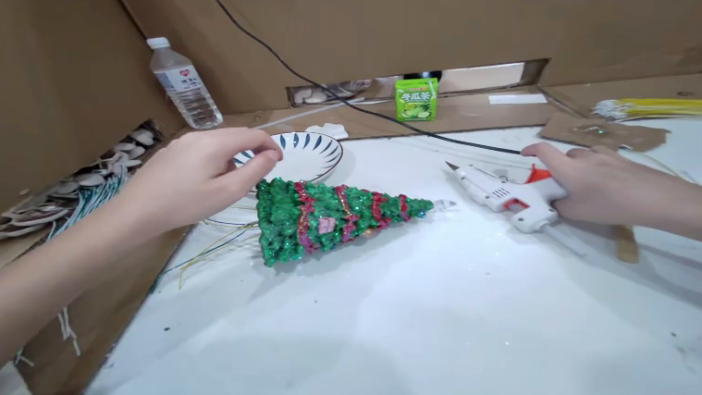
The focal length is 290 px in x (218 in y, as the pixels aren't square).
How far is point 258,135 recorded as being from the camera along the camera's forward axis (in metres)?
0.213

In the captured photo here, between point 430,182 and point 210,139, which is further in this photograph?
point 430,182

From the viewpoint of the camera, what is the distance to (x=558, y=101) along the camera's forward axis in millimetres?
486

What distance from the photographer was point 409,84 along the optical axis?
434mm

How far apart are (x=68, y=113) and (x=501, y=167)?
1.962 ft

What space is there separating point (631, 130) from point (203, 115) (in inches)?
27.51

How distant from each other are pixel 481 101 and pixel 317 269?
48.3 centimetres

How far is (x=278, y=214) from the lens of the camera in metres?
0.224

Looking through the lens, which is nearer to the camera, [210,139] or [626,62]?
[210,139]

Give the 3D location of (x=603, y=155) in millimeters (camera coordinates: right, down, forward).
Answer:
(214, -48, 253)

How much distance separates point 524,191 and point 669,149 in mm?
228

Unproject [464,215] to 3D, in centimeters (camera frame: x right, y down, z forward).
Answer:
(11.7, 2.3, 31.2)

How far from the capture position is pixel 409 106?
0.462 meters

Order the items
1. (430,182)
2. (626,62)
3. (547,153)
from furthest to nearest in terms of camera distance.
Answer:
(626,62) > (430,182) > (547,153)

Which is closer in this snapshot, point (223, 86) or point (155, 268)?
point (155, 268)

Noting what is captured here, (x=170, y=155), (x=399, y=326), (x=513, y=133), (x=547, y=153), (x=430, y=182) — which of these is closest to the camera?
(x=170, y=155)

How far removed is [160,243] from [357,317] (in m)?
0.232

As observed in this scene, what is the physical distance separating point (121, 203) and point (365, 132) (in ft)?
1.223

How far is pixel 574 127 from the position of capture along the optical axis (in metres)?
0.404

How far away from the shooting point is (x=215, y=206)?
183 mm

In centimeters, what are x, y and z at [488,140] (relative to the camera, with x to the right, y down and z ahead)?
(19.8, -11.1, 41.9)

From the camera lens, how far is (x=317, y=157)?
1.382ft

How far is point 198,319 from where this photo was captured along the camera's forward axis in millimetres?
254
